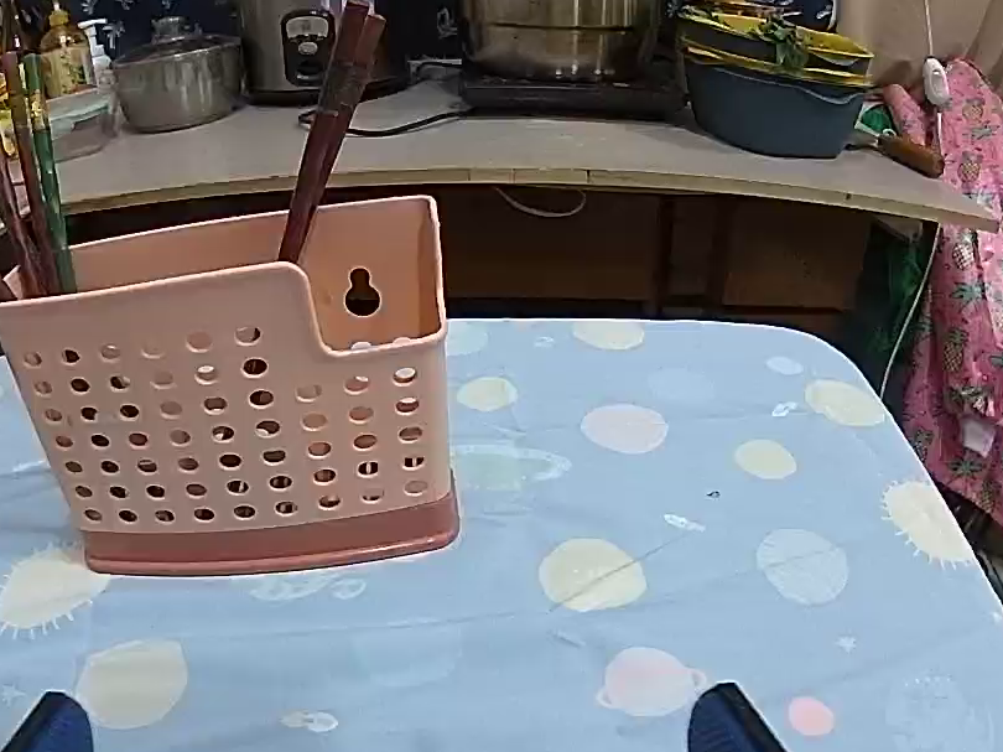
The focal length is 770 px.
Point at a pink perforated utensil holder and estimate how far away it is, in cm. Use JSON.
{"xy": [233, 410], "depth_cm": 30.1}
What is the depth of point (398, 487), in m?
0.334
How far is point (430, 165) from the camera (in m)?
0.710
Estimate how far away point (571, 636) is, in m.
0.305
